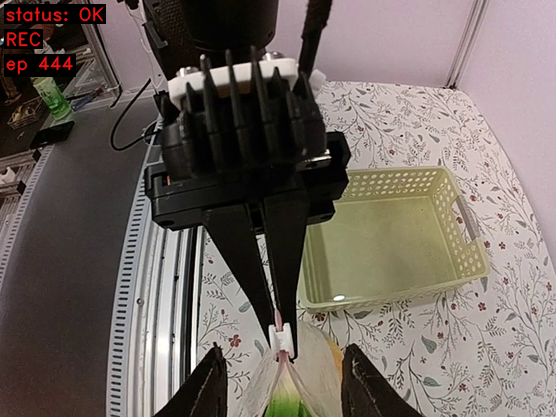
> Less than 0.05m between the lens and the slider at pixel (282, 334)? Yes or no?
No.
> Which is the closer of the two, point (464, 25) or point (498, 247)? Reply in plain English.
The nearer to the camera, of point (464, 25) and point (498, 247), is point (498, 247).
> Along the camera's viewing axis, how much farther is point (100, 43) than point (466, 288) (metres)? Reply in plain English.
The offset in depth of point (100, 43) relative to point (466, 288) is 0.178m.
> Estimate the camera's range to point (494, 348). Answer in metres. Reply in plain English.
The distance between the lens and point (494, 348) is 0.364m.
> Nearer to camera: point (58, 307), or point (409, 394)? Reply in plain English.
Of point (58, 307) and point (409, 394), the one in front from the camera's view is point (409, 394).
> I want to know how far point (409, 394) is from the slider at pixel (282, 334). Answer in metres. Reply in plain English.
A string stretched from point (409, 394) to the slider at pixel (282, 334) would measure 0.367m.
